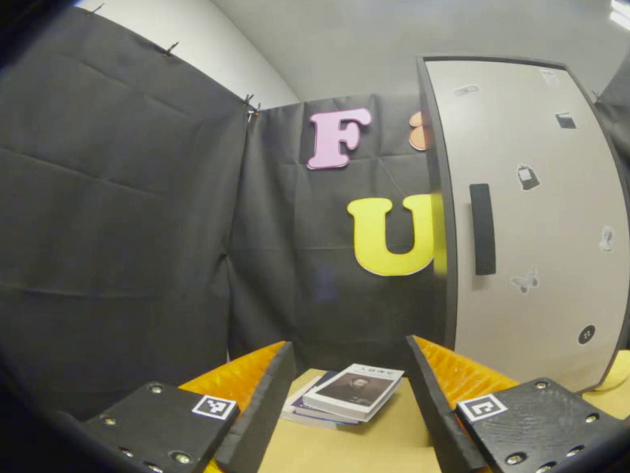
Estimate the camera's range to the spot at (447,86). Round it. 16 inches.
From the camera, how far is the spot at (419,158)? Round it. 39 inches.
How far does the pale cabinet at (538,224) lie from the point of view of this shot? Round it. 12 inches.
